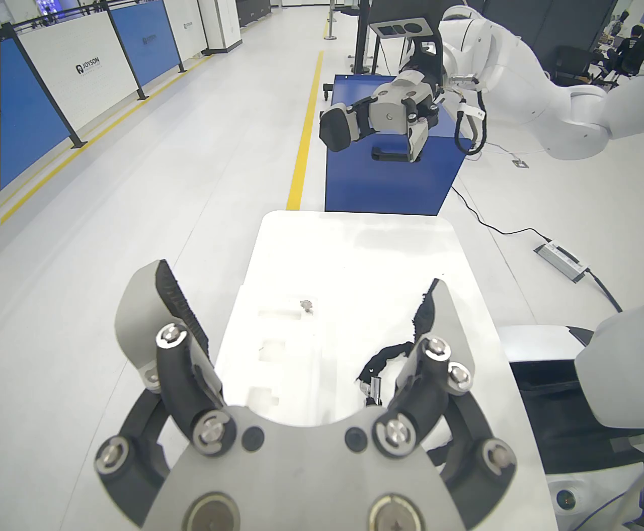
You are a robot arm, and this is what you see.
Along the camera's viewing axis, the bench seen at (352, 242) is 71.2 centimetres out.
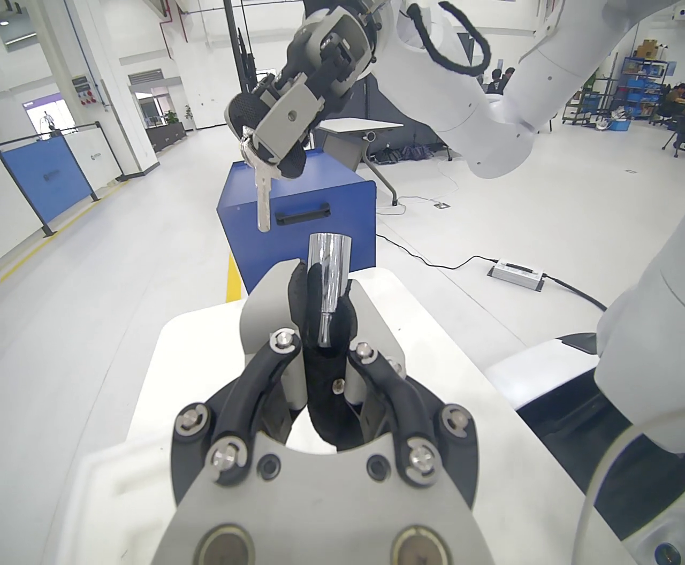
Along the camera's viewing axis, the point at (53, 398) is 117.1 centimetres out.
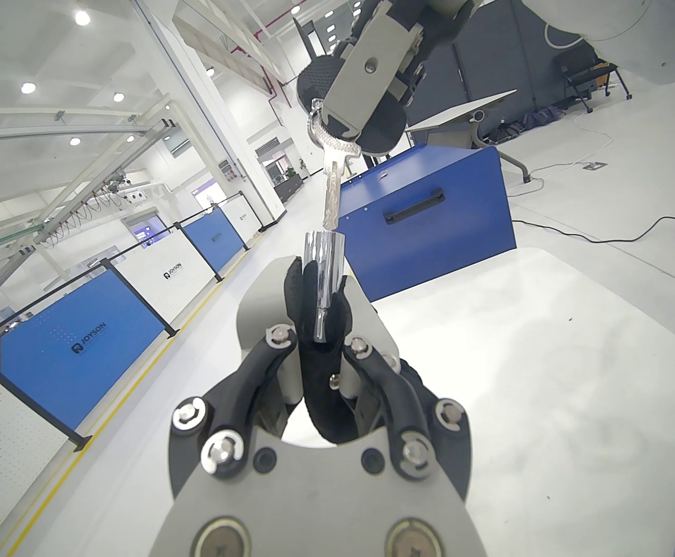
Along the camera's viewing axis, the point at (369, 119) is 12.2 centimetres out.
